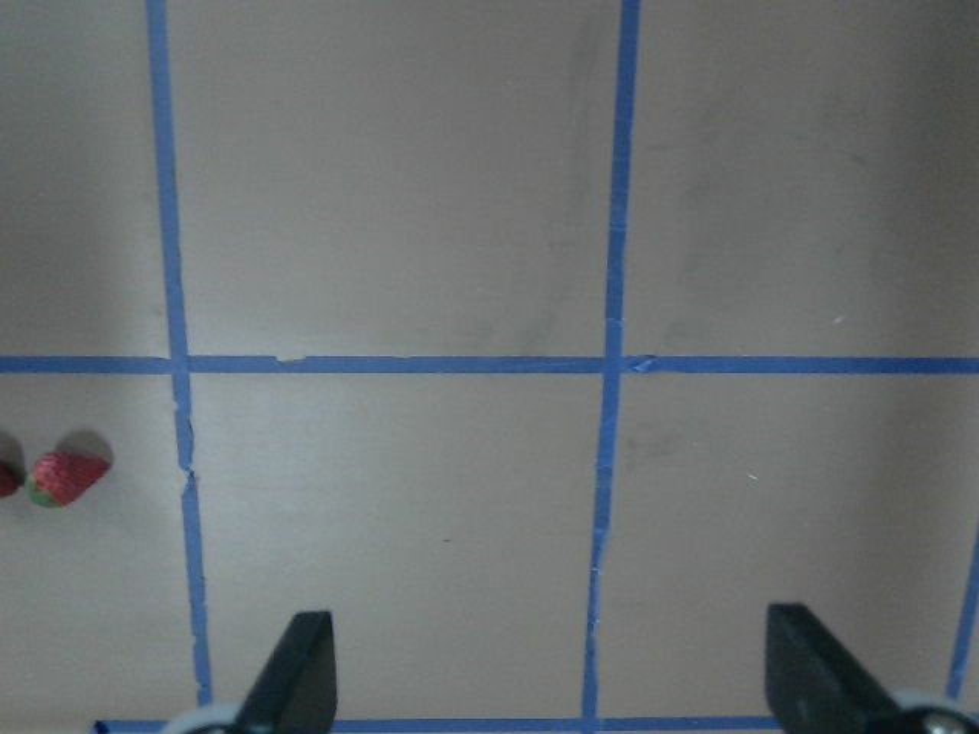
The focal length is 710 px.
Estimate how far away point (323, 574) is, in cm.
42.8
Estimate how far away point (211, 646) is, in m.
0.437
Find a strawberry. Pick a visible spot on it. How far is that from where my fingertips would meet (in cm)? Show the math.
Where the fingertips would meet: at (545, 625), depth ~ 16.0 cm
Strawberry: at (63, 474), depth ~ 38.4 cm
Ahead = object depth - fingertip depth = 38.4 - 16.0 = 22.4 cm
Right of the fingertips ~ -24.5 cm
Down from the fingertips ~ -0.1 cm
Distance = sqrt(ahead**2 + right**2 + down**2) = sqrt(22.4**2 + (-24.5)**2 + (-0.1)**2) = 33.2 cm
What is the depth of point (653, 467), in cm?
41.8
